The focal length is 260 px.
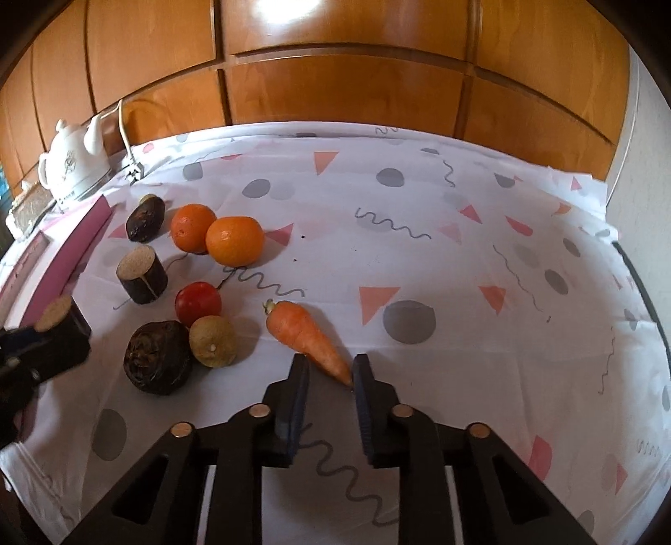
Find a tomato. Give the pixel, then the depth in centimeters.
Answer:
(197, 301), 12.7 centimeters

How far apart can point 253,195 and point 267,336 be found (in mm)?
164

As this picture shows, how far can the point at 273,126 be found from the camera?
0.339m

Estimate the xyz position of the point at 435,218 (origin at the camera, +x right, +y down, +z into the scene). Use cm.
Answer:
(9.6, -6.7, 21.5)

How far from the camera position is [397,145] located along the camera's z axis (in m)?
0.318

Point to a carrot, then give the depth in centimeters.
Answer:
(306, 335), 12.7 centimeters

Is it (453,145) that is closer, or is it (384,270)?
(384,270)

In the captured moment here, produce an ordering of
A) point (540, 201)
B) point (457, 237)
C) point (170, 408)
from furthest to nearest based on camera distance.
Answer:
point (540, 201)
point (457, 237)
point (170, 408)

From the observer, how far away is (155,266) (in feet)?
0.484

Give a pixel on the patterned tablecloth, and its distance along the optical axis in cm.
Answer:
[420,251], 18.6 cm

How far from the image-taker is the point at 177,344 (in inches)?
4.38

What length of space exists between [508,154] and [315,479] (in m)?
0.504

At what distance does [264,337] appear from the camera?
0.455 ft

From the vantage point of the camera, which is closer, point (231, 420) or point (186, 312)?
point (231, 420)

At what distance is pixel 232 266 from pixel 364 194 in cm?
14.4

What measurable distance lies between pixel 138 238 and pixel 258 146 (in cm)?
22.4

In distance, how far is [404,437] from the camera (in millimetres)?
69

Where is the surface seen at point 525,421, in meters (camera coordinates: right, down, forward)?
(0.108, 0.072, 0.098)

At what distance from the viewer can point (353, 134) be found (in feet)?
1.114

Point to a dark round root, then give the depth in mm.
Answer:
(157, 356), 104 mm

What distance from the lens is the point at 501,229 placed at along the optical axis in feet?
0.690

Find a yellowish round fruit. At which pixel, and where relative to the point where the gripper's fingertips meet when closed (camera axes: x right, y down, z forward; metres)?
(212,341), offset (-0.057, -0.013, -0.016)
